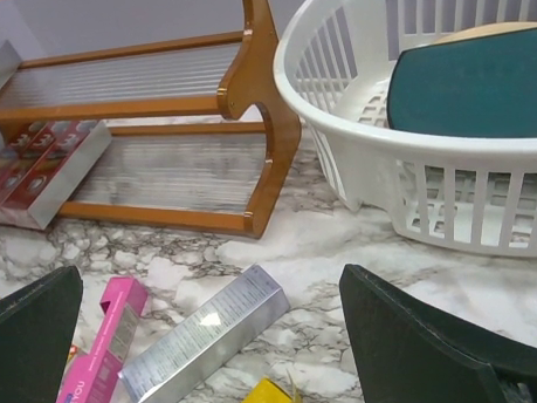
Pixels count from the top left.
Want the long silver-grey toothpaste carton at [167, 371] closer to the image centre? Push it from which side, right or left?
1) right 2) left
2)
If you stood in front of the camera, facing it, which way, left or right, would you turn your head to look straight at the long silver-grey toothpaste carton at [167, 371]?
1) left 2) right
2)
